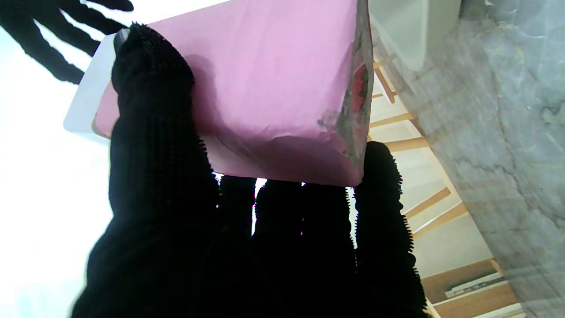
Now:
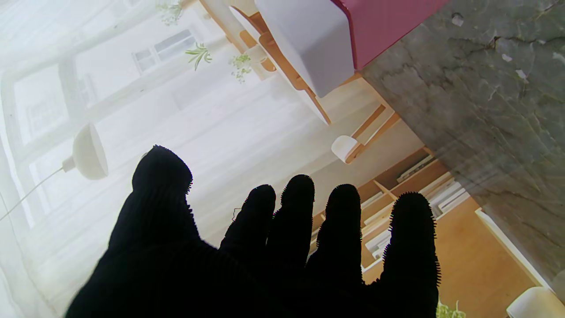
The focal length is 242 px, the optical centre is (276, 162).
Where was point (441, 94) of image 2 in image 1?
[548, 227]
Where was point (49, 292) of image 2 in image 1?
[39, 285]
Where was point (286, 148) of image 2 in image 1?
hidden
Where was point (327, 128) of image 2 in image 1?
hidden
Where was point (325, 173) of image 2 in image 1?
hidden
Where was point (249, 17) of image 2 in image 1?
hidden
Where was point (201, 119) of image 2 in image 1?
hidden
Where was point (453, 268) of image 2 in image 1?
out of view
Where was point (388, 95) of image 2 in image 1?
[459, 181]
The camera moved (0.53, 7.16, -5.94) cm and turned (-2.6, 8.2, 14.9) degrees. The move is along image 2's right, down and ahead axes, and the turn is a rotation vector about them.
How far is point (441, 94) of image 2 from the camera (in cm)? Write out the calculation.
Same point in image 1: (548, 227)
Lens distortion: too large to triangulate
Depth ~ 29.4 cm
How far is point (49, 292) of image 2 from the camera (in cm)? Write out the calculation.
Same point in image 1: (39, 285)
Lens distortion: small
Corrected for the turn = (39, 285) rotated by (2.6, -8.2, -14.9) degrees = (16, 358)
Disparity in y = 358 - 292 = 66 px
Pixels from centre = 358 - 162 = 196 px
Depth = (focal length * move down - pixels from centre * move ahead) / disparity = (242 * 7.16 - 196 * (-5.94)) / 66 = (1732.72 - (-1164.24)) / 66 = 2896.96 / 66 = 43.9 cm
